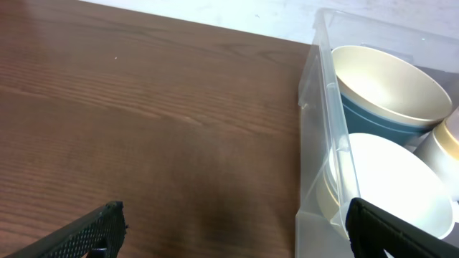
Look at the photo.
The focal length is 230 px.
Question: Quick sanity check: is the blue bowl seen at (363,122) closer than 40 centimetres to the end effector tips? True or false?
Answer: True.

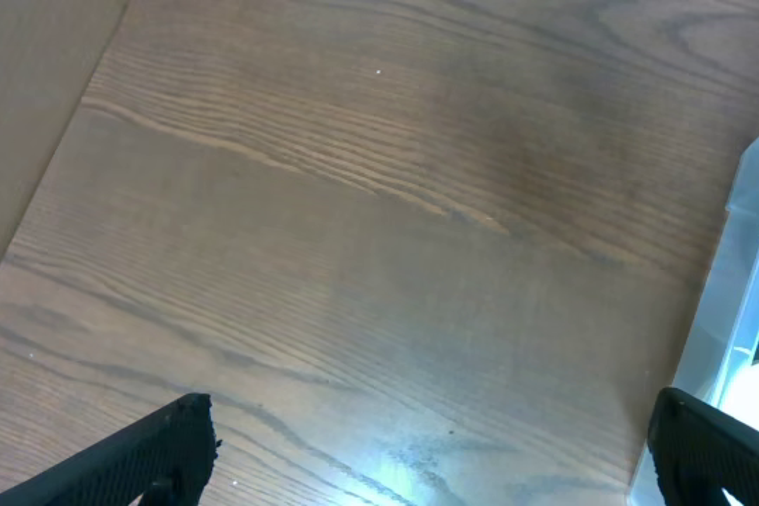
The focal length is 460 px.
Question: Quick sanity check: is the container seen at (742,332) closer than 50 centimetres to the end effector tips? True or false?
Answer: True.

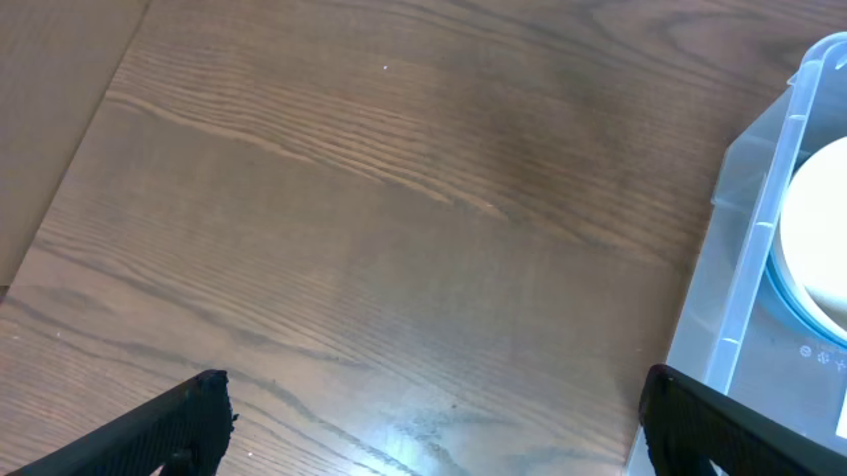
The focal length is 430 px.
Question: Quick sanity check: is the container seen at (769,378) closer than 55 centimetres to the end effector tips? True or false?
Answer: True.

